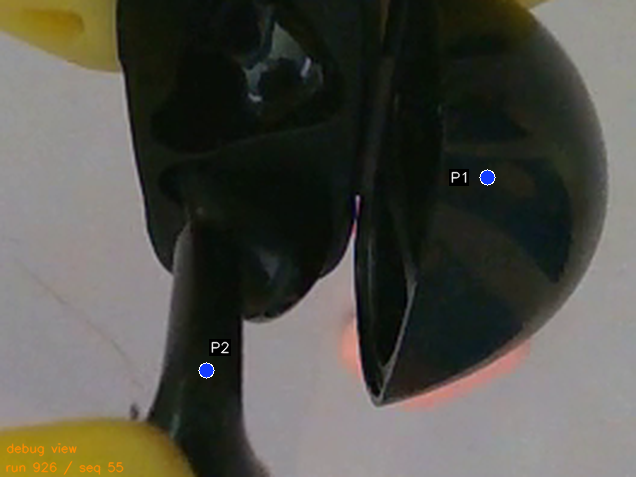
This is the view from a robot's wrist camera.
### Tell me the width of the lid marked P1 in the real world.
2.1 centimetres

